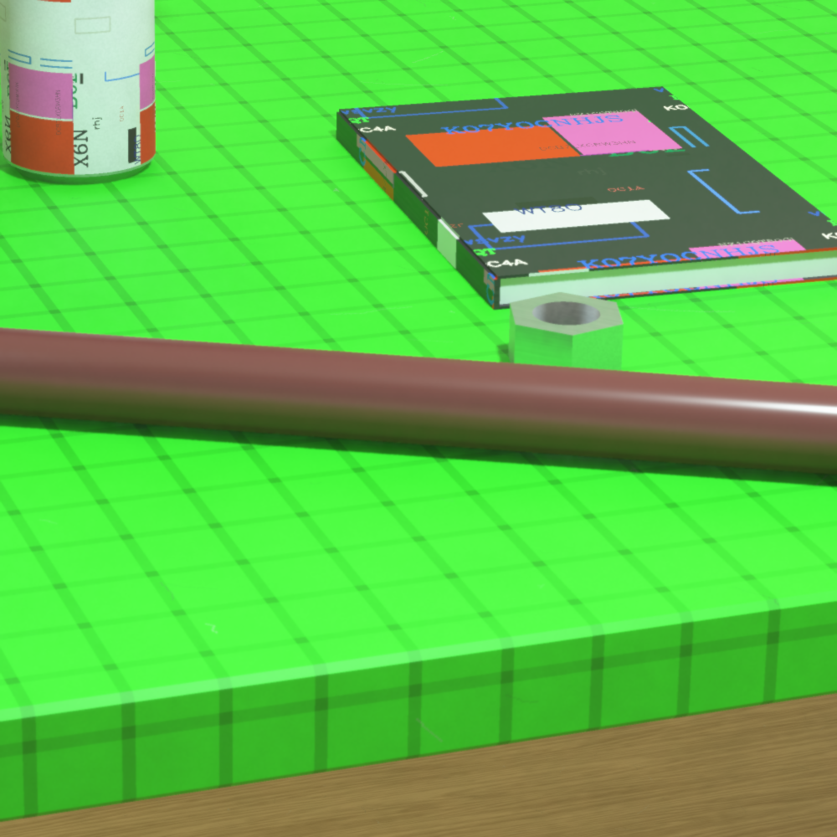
depth from camera for the nut at pixel [566, 331]
I need it in m. Digits only. Answer: 1.001
Which is the far one, the surface at [733, 381] or the book at pixel [589, 196]? Answer: book at pixel [589, 196]
Compute the depth of the surface at [135, 404] in camera coordinates. I need it in m. Digits only. Answer: 0.959
What depth does the camera see the surface at [29, 53] at, in m? Digits only. Answer: 1.155
Tell me how far into the scene the surface at [472, 597] sits, measured from the camera. I need it in m. Digits only. Answer: 0.871
